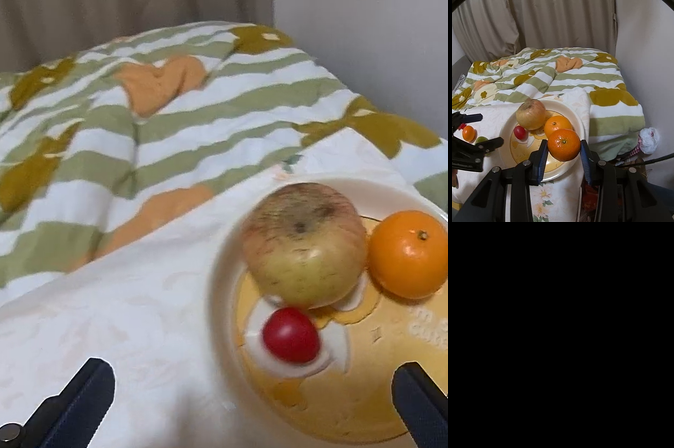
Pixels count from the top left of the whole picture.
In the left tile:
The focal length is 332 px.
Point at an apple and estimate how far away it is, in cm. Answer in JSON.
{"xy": [304, 243], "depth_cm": 16.1}
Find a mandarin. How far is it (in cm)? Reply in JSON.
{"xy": [411, 254], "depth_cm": 17.9}
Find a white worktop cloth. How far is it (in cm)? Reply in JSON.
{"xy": [96, 316], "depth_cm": 20.6}
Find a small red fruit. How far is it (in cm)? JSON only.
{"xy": [290, 335], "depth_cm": 17.3}
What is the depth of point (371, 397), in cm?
18.0
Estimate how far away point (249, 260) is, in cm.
17.6
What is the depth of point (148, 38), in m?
0.815
